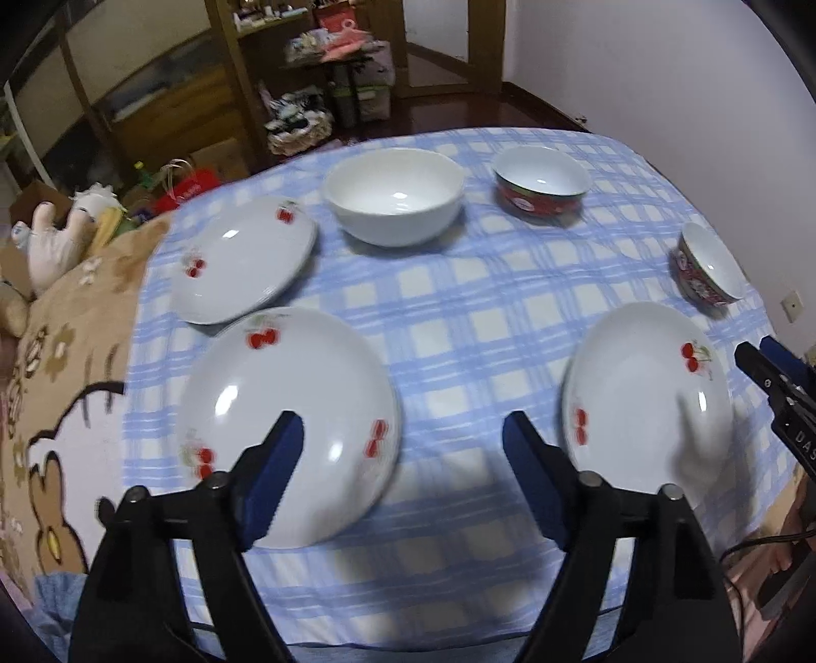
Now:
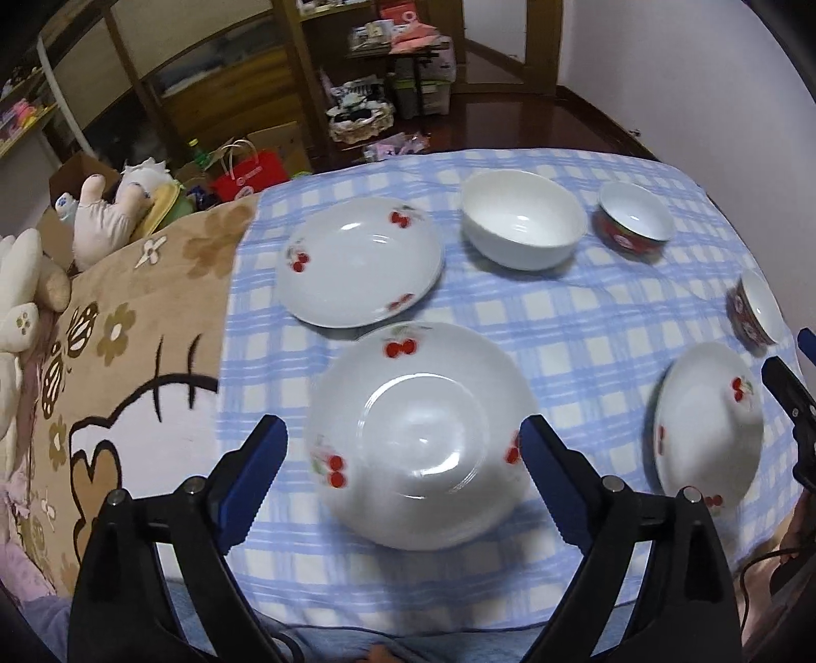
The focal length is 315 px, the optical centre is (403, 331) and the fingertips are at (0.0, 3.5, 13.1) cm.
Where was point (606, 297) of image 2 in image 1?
[498, 264]
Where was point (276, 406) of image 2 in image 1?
[167, 403]
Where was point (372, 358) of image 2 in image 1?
[237, 351]
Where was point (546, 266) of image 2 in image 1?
[422, 238]
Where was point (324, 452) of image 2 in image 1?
[195, 445]
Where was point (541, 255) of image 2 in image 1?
[411, 226]
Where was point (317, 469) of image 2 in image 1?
[187, 462]
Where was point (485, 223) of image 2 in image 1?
[352, 205]
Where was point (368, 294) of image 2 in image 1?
[245, 290]
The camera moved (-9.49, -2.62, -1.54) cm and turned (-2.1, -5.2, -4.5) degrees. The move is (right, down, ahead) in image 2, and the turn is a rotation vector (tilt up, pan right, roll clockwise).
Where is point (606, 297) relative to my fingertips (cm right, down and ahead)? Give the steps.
In image 1: (498, 264)
Lens distortion: too large to triangulate
Depth by eye ~ 27.6 cm
Right of the camera ~ 21.0 cm
Down from the camera ~ -3.6 cm
From the fingertips = (right, down, depth) - fingertips = (21.0, -3.6, 27.6) - (0.0, 3.5, 13.1) = (21.0, -7.1, 14.5) cm
Between the fingers? no
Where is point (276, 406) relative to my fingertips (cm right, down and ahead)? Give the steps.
In image 1: (167, 403)
Lens distortion: too large to triangulate
Depth by eye ~ 27.8 cm
Right of the camera ~ -12.1 cm
Down from the camera ~ 7.1 cm
From the fingertips = (right, down, depth) - fingertips = (-12.1, 7.1, 27.8) - (0.0, 3.5, 13.1) = (-12.1, 3.6, 14.7) cm
Between the fingers? no
